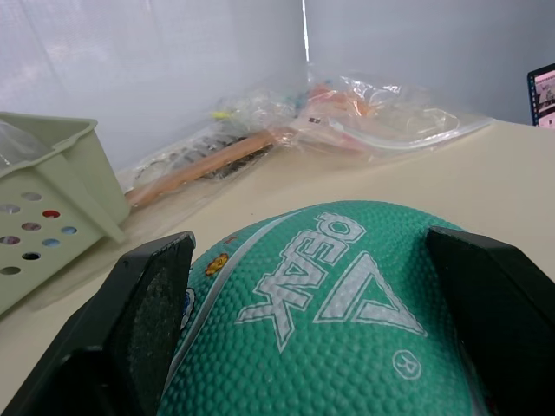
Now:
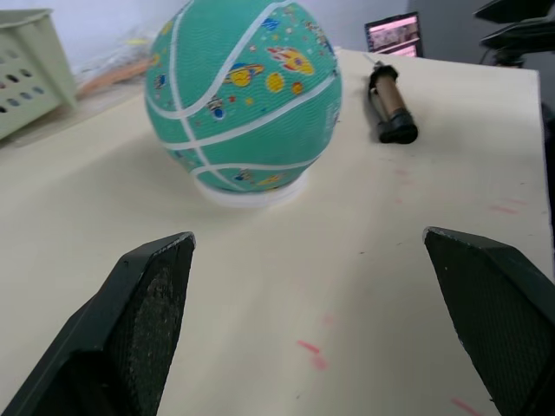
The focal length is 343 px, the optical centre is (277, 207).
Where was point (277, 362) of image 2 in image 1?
out of view
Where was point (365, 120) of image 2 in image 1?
out of view
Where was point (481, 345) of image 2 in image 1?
on the gripper
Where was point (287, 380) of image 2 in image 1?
out of view
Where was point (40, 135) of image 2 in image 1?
[68, 286]
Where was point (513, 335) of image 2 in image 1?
on the gripper
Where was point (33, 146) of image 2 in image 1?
[55, 304]
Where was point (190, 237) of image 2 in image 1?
on the gripper
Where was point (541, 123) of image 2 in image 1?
out of view
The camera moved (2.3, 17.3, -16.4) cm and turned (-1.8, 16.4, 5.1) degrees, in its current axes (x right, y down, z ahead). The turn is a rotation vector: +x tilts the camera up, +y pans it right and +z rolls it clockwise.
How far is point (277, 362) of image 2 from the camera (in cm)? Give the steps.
Same point in image 1: out of view, so can't triangulate
Depth by eye ≈ 19.1 cm
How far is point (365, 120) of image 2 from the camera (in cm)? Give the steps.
Same point in image 1: out of view, so can't triangulate
Depth by eye ≈ 44.6 cm
